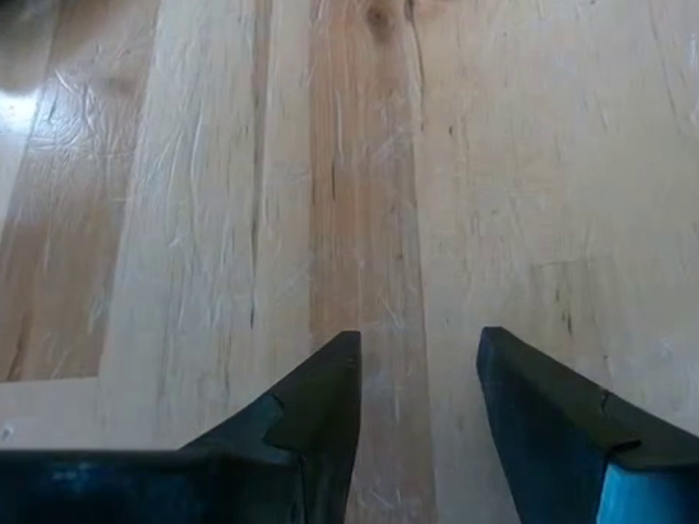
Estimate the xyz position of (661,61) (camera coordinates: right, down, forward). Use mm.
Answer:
(81, -52, 122)

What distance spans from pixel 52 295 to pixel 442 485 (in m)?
0.111

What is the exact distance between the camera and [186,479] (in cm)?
3.6

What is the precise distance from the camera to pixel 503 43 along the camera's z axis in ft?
0.439

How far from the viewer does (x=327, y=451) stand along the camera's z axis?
6.8 centimetres

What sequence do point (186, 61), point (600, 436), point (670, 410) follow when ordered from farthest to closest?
point (186, 61) → point (670, 410) → point (600, 436)

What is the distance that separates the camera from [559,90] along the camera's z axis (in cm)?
12.6

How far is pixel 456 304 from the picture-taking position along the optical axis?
0.115 metres

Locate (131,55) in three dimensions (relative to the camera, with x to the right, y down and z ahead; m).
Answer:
(-0.067, -0.063, 0.156)

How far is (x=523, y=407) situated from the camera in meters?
0.081

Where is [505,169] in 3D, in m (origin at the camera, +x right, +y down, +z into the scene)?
(0.040, -0.023, 0.123)

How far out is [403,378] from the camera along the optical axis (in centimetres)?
11.2

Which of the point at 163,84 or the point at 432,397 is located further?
the point at 163,84

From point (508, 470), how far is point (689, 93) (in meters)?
0.103

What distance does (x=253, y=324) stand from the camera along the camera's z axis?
0.124m

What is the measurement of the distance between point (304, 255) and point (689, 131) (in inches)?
3.95

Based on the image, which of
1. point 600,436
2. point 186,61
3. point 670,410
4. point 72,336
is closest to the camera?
point 600,436

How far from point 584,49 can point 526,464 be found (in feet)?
0.355

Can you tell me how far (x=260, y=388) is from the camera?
0.118 meters

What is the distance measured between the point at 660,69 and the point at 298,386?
121 mm

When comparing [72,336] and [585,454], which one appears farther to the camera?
[72,336]

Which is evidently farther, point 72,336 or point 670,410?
point 72,336

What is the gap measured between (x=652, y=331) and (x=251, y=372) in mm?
92
